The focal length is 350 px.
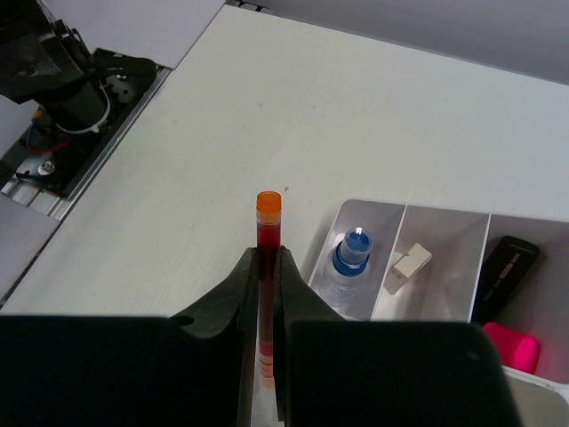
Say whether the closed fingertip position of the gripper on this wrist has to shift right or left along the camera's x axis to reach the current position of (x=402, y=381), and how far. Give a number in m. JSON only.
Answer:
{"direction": "right", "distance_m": 0.017}

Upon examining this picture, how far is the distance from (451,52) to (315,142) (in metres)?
0.269

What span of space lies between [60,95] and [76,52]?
0.049m

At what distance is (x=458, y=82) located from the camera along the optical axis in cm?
42.2

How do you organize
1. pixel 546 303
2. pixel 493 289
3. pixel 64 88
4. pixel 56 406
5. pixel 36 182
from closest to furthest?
pixel 56 406 < pixel 546 303 < pixel 493 289 < pixel 64 88 < pixel 36 182

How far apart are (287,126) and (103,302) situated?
0.885 feet

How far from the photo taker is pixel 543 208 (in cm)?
34.8

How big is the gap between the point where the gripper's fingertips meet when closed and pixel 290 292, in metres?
0.053

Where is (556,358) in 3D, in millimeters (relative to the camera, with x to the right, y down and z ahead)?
(147, 75, 186)

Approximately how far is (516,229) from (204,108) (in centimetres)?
35.0

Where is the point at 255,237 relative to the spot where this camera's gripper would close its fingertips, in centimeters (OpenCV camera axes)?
(-2.3, 0.2, 20.3)

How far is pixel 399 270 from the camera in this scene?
27.2 centimetres

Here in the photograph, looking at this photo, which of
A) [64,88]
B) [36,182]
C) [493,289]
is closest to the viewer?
[493,289]

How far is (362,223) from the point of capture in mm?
300

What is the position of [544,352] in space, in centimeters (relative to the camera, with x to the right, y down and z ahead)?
(14.8, 7.6, 19.6)

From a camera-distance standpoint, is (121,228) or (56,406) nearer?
(56,406)

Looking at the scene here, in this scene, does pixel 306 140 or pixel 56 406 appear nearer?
pixel 56 406

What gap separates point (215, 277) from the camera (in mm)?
337

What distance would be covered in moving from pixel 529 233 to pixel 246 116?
310 mm

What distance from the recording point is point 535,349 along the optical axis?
0.198 m

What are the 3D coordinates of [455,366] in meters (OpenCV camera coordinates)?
(0.015, 0.013, 0.031)

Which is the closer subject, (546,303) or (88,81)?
(546,303)

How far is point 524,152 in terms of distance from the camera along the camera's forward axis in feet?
1.237

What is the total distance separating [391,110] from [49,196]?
0.403 meters

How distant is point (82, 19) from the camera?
0.507 meters

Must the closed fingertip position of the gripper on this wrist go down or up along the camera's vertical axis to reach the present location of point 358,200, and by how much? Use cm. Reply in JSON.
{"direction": "up", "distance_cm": 3.1}

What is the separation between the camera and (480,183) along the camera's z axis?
0.364 meters
